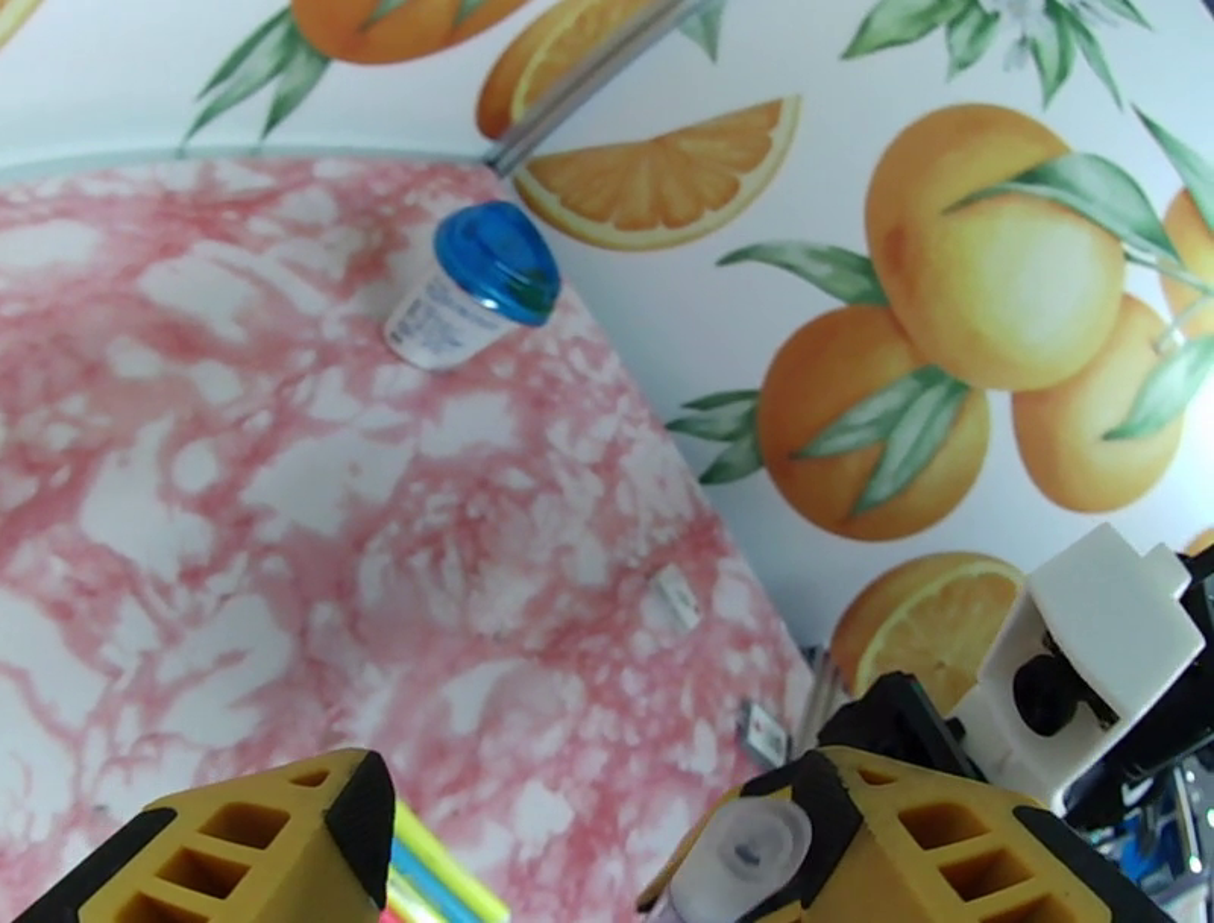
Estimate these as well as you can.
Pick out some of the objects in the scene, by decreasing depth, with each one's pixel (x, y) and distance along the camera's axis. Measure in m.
small white eraser: [669, 583]; 0.541 m
white cup with blue lid: [492, 274]; 0.378 m
yellow marker: [408, 829]; 0.269 m
blue marker: [405, 863]; 0.257 m

